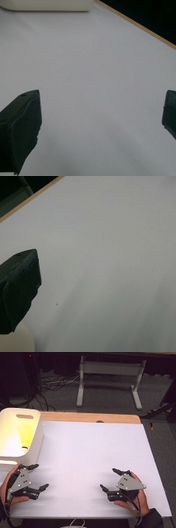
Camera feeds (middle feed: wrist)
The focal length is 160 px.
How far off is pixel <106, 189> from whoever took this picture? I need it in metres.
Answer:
Approx. 0.328 m
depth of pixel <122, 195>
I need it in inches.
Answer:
Approx. 11.4 in
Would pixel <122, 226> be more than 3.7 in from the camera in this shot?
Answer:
Yes
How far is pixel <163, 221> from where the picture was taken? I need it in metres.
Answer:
Approx. 0.203 m
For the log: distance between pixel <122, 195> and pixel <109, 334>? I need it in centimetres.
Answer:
Approx. 24.7 cm
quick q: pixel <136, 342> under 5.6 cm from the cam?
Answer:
No
